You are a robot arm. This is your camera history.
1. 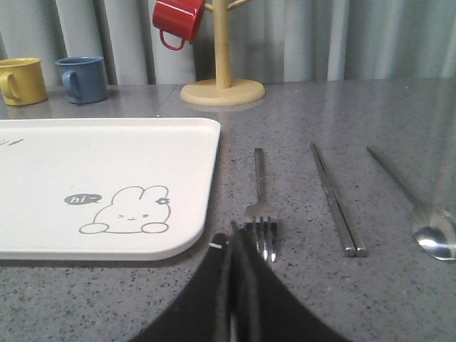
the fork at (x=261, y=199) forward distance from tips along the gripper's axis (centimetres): 16.4
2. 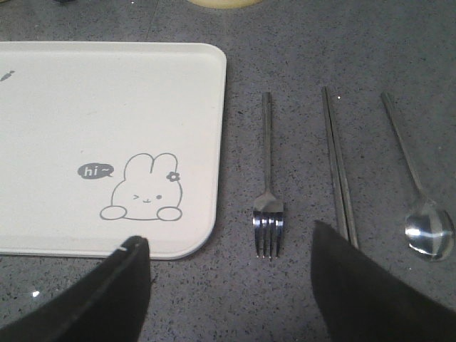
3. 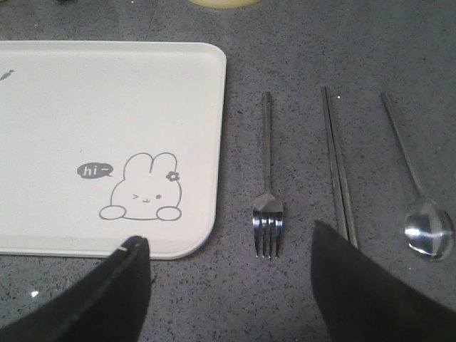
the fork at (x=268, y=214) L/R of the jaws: right
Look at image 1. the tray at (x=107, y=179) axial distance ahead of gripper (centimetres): 21.1
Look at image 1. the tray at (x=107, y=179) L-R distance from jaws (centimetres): 11.8 left
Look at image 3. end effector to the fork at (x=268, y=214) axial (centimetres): 14.9
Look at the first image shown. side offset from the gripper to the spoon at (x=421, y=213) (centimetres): 14.7 right
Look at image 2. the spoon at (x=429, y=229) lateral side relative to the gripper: right
